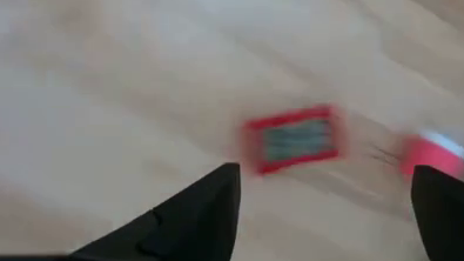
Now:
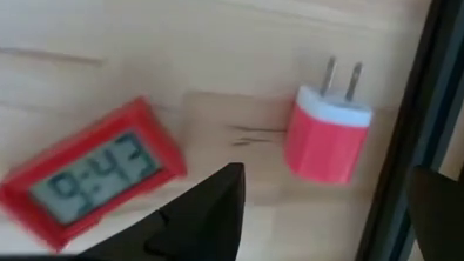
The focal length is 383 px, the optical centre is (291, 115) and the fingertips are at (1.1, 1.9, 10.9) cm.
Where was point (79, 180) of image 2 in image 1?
[286, 136]
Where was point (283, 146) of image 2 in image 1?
[397, 168]
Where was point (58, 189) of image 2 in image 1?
[272, 138]
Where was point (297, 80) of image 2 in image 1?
[420, 125]
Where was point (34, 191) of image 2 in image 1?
[261, 134]
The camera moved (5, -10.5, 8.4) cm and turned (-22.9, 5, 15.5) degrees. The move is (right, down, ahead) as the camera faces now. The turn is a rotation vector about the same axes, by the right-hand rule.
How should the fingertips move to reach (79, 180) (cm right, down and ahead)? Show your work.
Match in image 1: (286, 136)
Lens distortion: small
With the camera's turn undone = (286, 136) rotated by (22.9, -5, -15.5) degrees = (236, -16)
Shift in y = -16 - 180 = -196 px
Pixels from centre = -16 - 115 = -131 px
Depth = (focal length × move down - pixels from centre × move ahead) / shift = (383 × (-10.5) - (-131) × 8.4) / (-196) = (-4021.5 - (-1100.4)) / (-196) = -2921.1 / (-196) = 14.9 cm
Right of the camera = (x - centre x) × depth / focal length = (79 - 291) × 14.9 / 383 = -8.2 cm
Down from the camera = (y - centre y) × depth / focal length = (180 - 115) × 14.9 / 383 = 2.5 cm
Offset = (right, down, depth) - fingertips = (-8.2, 2.5, 14.9) - (1.1, 1.9, 10.9) = (-9.3, 0.6, 4.0) cm
Between the fingers? no
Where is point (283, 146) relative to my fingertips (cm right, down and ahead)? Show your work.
Match in image 1: (397, 168)
Lens distortion: small
With the camera's turn undone = (397, 168) rotated by (22.9, -5, -15.5) degrees = (354, -12)
Shift in y = -12 - 146 = -158 px
Pixels from centre = -12 - 115 = -127 px
Depth = (focal length × move down - pixels from centre × move ahead) / shift = (383 × (-10.5) - (-127) × 8.4) / (-158) = (-4021.5 - (-1066.8)) / (-158) = -2954.7 / (-158) = 18.7 cm
Right of the camera = (x - centre x) × depth / focal length = (283 - 291) × 18.7 / 383 = -0.4 cm
Down from the camera = (y - centre y) × depth / focal length = (146 - 115) × 18.7 / 383 = 1.5 cm
Offset = (right, down, depth) - fingertips = (-0.4, 1.5, 18.7) - (1.1, 1.9, 10.9) = (-1.5, -0.4, 7.8) cm
Between the fingers? no
